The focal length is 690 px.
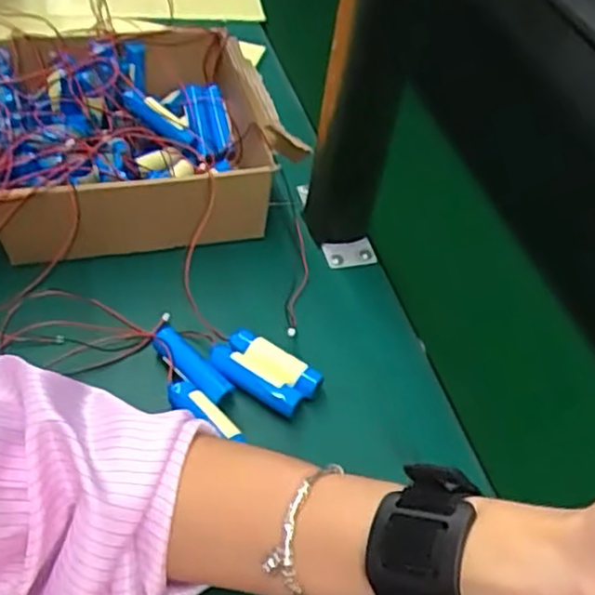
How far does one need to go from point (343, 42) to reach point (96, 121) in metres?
0.205

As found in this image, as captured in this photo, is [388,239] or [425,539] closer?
[425,539]

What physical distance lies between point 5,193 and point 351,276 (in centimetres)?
25.8

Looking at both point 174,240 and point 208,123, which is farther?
point 208,123

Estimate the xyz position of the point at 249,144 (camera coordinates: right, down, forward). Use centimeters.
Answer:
(-3.9, -12.3, 56.2)

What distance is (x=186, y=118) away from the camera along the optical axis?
587 millimetres

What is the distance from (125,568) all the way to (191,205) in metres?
0.276

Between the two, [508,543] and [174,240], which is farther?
[174,240]

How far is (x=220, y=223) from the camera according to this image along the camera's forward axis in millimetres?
533

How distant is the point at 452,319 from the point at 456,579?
1.257 ft

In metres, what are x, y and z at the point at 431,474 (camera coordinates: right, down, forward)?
(0.048, 0.063, 0.247)

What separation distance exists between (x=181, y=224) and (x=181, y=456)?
237 millimetres

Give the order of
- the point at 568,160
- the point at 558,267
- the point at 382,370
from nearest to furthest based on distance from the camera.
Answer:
the point at 382,370
the point at 568,160
the point at 558,267

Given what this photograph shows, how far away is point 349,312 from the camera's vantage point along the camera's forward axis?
52.2cm

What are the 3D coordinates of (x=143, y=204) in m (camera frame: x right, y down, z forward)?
(-0.109, -0.066, 0.487)

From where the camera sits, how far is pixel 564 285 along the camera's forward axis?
814 mm

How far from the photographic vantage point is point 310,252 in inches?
21.70

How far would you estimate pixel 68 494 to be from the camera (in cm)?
30.5

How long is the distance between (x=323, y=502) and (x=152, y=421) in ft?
0.316

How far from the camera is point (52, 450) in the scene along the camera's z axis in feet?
0.967

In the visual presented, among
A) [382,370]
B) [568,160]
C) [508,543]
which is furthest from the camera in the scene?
[568,160]

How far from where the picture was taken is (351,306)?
52.6 cm

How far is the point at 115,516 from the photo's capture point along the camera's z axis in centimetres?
28.2
